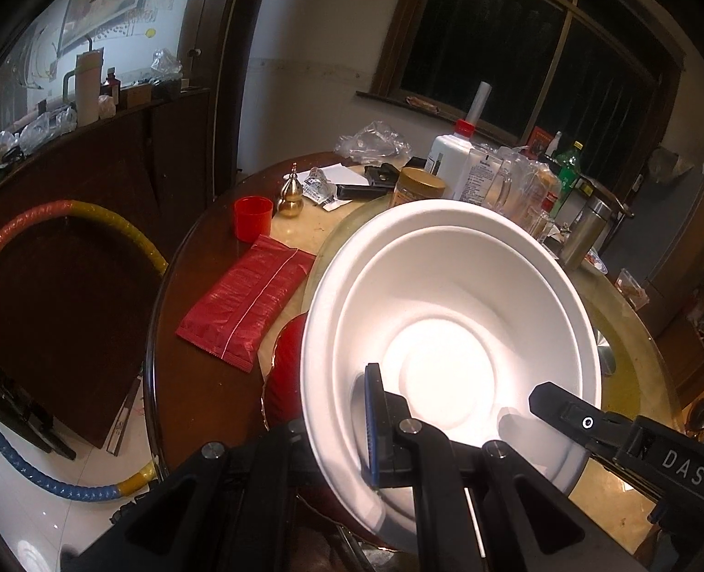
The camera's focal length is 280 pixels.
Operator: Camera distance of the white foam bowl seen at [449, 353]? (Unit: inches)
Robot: 5.6 in.
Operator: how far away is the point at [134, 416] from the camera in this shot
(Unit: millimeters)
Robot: 698 mm.
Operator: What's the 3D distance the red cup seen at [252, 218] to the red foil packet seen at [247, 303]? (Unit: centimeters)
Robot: 12.7 cm.
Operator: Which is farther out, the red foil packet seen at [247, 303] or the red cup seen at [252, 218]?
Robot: The red cup.
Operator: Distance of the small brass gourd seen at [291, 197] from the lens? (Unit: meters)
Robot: 0.395 m.
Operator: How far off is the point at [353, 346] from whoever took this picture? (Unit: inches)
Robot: 4.4 in.
